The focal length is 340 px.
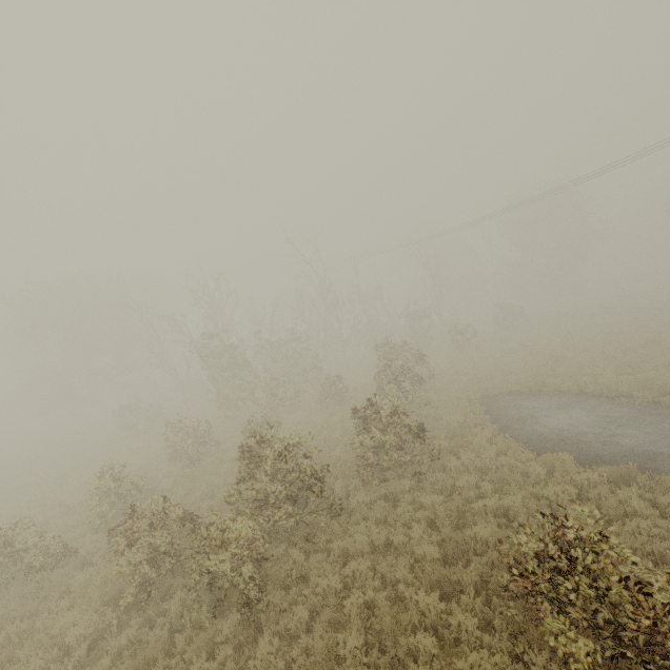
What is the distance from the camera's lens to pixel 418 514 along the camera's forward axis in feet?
29.6

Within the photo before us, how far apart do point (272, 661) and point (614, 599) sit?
17.7 feet

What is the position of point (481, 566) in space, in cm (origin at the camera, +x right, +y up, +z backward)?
(304, -478, -697)

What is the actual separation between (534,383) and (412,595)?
45.0ft

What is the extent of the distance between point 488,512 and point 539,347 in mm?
18784

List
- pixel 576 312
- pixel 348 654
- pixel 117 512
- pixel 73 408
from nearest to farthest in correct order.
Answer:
pixel 348 654 → pixel 117 512 → pixel 73 408 → pixel 576 312

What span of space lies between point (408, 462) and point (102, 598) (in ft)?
31.3

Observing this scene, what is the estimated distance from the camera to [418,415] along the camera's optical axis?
16.7 metres

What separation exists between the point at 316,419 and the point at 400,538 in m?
10.3

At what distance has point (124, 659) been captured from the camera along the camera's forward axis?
6628 mm

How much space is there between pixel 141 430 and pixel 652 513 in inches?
1036

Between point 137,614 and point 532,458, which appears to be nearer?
point 137,614

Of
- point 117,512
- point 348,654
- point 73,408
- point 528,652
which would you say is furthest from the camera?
point 73,408

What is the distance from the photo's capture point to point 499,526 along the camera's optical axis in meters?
8.32

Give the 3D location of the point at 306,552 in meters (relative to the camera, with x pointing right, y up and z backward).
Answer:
(-0.76, -5.73, -8.88)

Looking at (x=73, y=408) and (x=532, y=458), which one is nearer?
(x=532, y=458)

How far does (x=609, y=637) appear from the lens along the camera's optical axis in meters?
5.09

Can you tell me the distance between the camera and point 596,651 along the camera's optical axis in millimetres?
4859

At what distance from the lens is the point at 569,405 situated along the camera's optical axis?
47.9 ft

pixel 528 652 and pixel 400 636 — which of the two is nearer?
pixel 528 652
